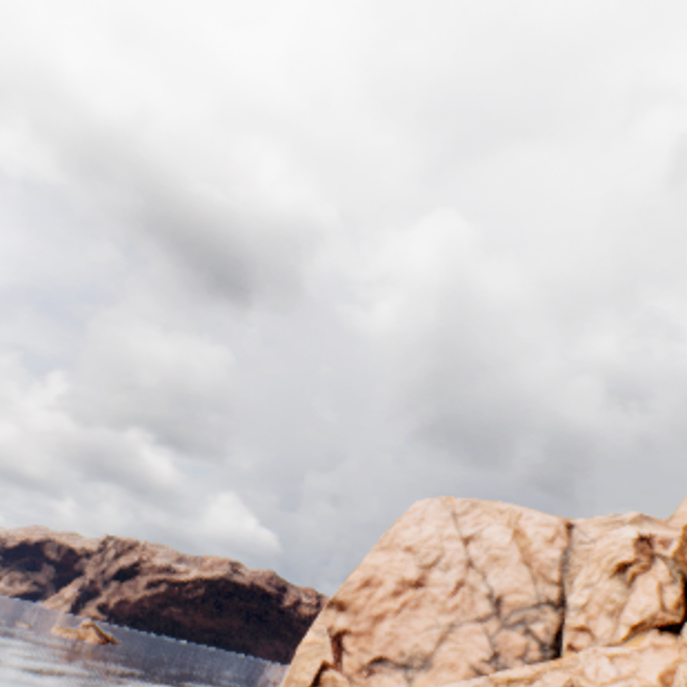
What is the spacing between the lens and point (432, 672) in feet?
251

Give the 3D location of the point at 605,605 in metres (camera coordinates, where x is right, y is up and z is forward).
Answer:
(24.16, -24.63, 65.80)

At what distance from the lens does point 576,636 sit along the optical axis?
213ft

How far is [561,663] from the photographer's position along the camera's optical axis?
5886 cm

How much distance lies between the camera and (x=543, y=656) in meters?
74.8

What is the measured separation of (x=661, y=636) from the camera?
59769mm

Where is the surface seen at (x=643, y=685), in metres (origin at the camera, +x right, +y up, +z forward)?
(22.54, -26.11, 53.48)

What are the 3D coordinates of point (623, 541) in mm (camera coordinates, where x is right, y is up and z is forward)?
(27197, -19673, 69678)

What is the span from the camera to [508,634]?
77905 mm

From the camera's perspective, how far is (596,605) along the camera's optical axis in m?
66.3

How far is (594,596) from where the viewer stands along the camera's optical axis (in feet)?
221

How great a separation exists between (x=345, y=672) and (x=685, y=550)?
38.4 metres

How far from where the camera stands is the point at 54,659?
59795 millimetres
